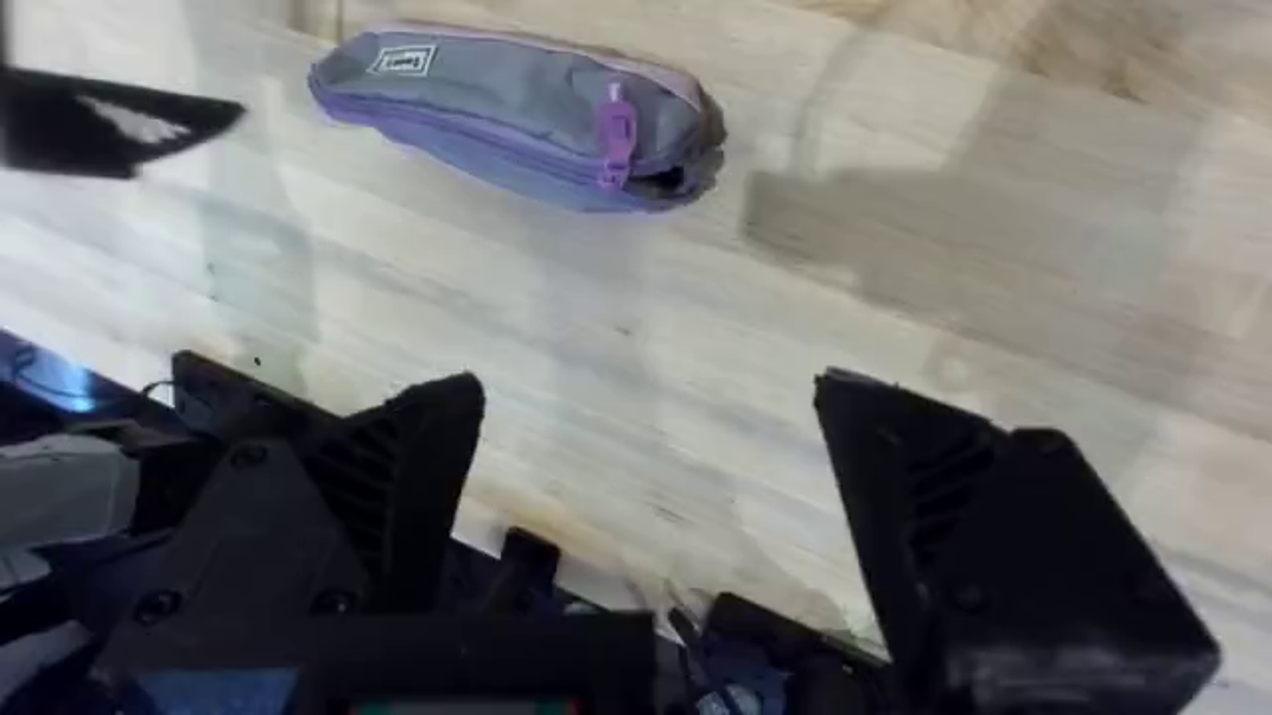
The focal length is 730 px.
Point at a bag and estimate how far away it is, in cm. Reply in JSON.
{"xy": [515, 110], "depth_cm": 35.6}
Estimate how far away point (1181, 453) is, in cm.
39.0
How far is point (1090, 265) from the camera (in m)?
0.372
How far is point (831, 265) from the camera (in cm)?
41.7
